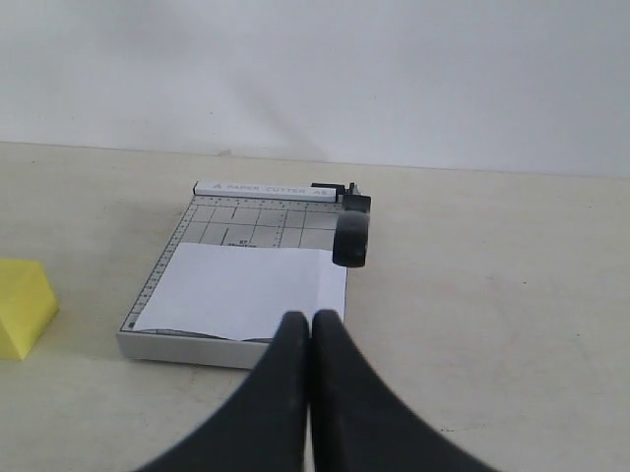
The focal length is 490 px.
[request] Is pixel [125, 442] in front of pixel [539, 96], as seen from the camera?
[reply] yes
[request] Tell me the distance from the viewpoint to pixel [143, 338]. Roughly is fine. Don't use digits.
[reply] forty centimetres
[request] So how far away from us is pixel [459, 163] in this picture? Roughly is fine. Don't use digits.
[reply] sixty-eight centimetres
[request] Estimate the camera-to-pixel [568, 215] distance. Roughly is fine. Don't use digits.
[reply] fifty-nine centimetres
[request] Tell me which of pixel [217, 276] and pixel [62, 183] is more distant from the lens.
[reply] pixel [62, 183]
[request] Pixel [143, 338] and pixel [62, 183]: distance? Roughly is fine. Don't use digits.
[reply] thirty-five centimetres
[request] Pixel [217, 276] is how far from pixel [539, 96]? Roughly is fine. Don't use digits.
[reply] forty-five centimetres
